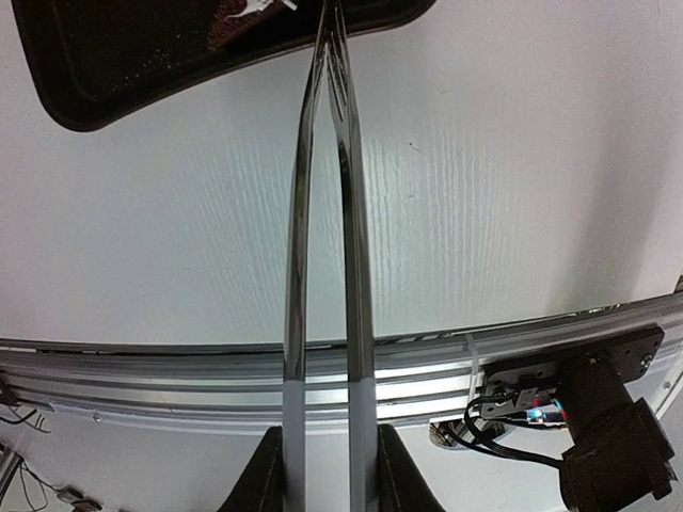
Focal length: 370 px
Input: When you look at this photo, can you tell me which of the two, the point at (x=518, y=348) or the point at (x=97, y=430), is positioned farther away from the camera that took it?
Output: the point at (x=97, y=430)
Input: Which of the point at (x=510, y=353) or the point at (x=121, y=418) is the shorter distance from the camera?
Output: the point at (x=510, y=353)
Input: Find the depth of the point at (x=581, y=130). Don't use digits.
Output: one hundred eighty-seven millimetres
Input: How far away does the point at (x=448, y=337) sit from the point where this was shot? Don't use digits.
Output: two hundred seventy-nine millimetres
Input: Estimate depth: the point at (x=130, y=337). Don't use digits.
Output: two hundred ninety-two millimetres
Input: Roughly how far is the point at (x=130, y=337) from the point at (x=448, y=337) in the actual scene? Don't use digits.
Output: two hundred seventy-six millimetres
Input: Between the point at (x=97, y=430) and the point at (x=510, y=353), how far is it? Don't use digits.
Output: four hundred ninety-three millimetres
